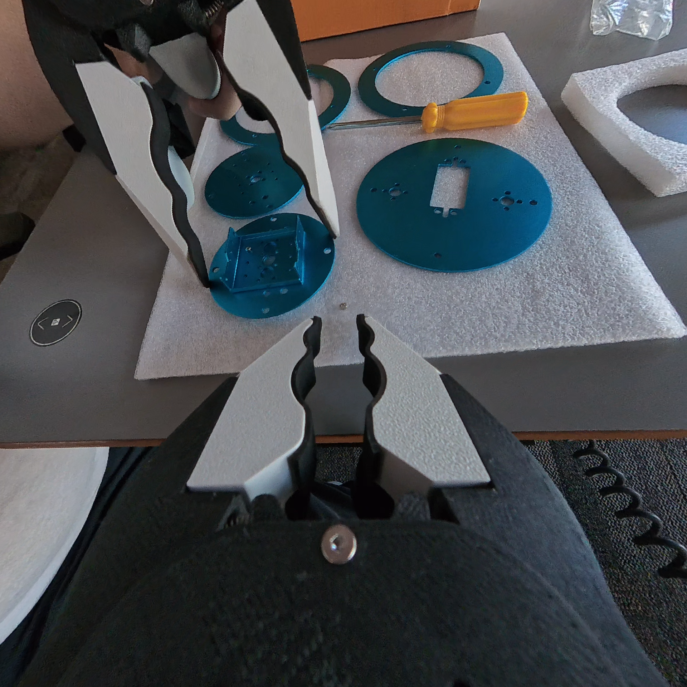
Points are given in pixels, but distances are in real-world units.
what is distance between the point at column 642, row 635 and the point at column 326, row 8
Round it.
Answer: 1.15 m.
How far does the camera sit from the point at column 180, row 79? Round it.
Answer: 0.15 m.
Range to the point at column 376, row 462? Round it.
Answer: 0.07 m.
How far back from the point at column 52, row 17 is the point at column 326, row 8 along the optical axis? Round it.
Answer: 0.17 m.
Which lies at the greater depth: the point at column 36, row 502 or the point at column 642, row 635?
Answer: The point at column 642, row 635.
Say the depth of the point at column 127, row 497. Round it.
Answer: 0.06 m.
